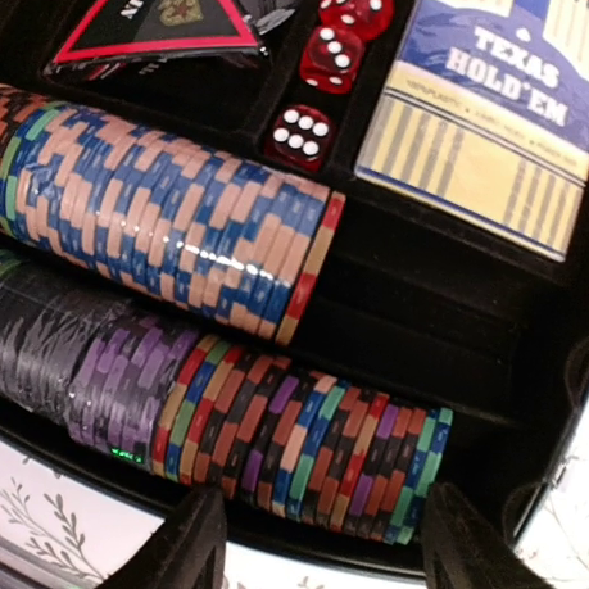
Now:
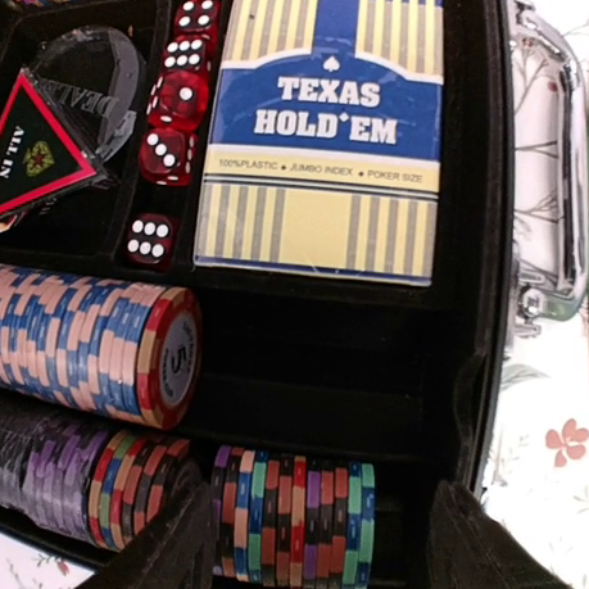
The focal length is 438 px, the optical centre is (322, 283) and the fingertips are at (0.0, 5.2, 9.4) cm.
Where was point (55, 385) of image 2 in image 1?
[170, 267]
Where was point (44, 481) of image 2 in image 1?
[107, 378]
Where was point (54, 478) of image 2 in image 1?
[124, 375]
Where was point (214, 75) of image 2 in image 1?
out of view
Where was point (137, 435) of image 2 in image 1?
[233, 342]
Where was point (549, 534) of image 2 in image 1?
[578, 496]
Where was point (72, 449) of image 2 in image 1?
[153, 344]
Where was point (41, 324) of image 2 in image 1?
[175, 187]
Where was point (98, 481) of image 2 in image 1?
[182, 385]
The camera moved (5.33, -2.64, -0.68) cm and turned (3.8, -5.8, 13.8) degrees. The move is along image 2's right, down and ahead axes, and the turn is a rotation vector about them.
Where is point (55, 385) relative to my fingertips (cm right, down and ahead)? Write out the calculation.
Same point in image 1: (170, 267)
Lens distortion: too large to triangulate
Depth ≈ 9.9 cm
Right of the camera ≈ -7.1 cm
Down from the camera ≈ 2.7 cm
Offset = (right, down, depth) - fingertips = (-7.1, 2.7, 9.9) - (0.0, 5.2, 9.4) = (-7.1, -2.5, 0.5) cm
Would closing now pinch that exact spot? no
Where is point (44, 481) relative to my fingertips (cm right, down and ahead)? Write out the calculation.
Same point in image 1: (107, 378)
Lens distortion: too large to triangulate
Depth ≈ 9.7 cm
Right of the camera ≈ -7.8 cm
Down from the camera ≈ 5.6 cm
Offset = (right, down, depth) - fingertips = (-7.8, 5.6, 9.7) - (0.0, 5.2, 9.4) = (-7.8, 0.4, 0.3) cm
Would closing now pinch that exact spot? no
